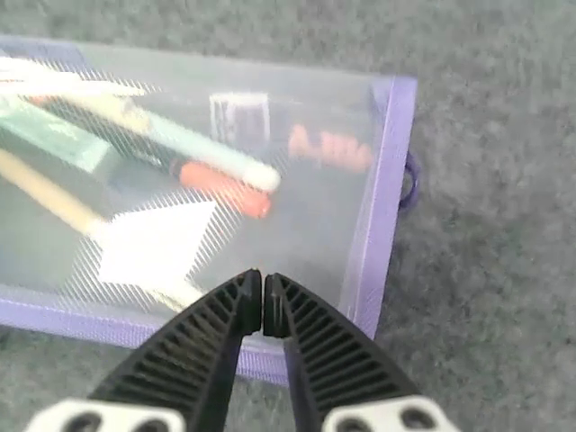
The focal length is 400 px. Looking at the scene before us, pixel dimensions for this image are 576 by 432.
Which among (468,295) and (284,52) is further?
(284,52)

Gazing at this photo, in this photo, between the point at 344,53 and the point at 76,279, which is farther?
the point at 344,53

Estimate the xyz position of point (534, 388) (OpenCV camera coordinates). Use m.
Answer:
(0.106, 0.077, 0.181)

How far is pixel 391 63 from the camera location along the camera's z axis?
0.758 feet

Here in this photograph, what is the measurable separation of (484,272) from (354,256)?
2.52 inches

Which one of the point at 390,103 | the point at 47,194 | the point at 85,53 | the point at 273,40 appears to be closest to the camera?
the point at 390,103

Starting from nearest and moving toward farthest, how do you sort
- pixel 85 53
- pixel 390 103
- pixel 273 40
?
pixel 390 103
pixel 85 53
pixel 273 40

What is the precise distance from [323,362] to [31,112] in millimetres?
177

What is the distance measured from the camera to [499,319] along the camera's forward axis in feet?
0.622

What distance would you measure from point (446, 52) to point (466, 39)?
18 mm

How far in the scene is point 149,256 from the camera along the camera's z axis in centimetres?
18.3

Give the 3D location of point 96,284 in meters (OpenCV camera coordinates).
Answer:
(-0.087, 0.030, 0.177)

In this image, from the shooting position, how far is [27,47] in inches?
7.71

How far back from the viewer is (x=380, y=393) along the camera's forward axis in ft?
0.271

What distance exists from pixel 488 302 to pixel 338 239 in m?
0.076

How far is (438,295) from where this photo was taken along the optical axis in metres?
0.190

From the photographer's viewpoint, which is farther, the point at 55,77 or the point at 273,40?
the point at 273,40

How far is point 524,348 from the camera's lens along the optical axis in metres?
0.186

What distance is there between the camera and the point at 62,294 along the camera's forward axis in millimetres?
174

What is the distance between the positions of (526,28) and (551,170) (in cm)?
9.7

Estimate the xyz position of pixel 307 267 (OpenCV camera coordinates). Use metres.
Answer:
(0.005, 0.024, 0.188)

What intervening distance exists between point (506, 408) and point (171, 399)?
6.26 inches

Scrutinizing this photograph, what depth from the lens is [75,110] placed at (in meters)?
0.195
